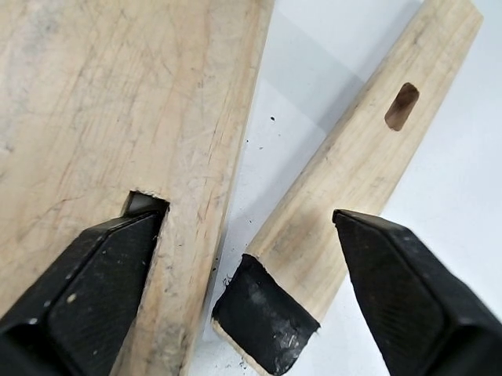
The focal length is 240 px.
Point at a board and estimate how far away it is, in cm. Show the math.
Pixel: (354, 171)
Edges: (312, 157), (386, 198)
Size in pixels = √((386 - 312)² + (198 - 157)²) = 85 px
Actual size ≈ 4.0 cm
Depth = focal length × actual size / size in pixels = 240 × 4.0 / 85 = 11.3 cm
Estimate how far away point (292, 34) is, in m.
0.141
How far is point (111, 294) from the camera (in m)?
0.067
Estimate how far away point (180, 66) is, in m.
0.100
